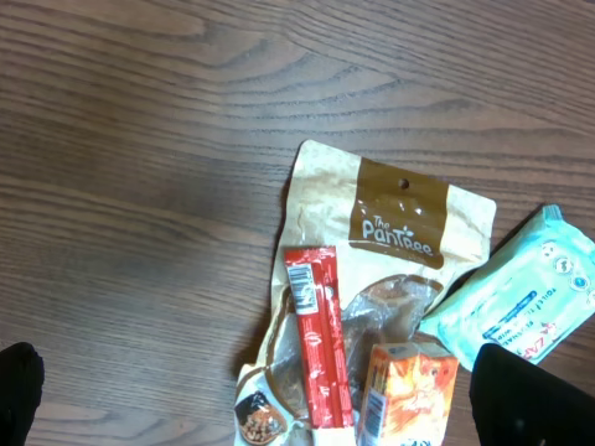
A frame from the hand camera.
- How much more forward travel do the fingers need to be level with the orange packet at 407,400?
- 4.2 in
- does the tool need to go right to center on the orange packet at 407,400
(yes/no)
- yes
